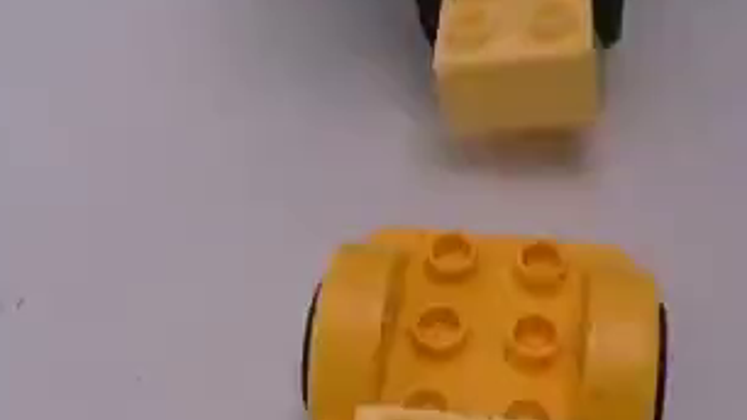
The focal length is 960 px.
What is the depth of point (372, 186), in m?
0.21
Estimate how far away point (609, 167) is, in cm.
21.8
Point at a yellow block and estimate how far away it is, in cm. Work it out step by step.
Location: (518, 67)
Endpoints: (434, 56), (594, 38)
Apparent size = sqrt((594 - 434)**2 + (56 - 38)**2) = 161 px
Actual size ~ 3.3 cm
Distance from the camera = focal length * actual size / apparent size = 960 * 3.3 / 161 = 19.7 cm
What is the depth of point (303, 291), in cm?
19.7
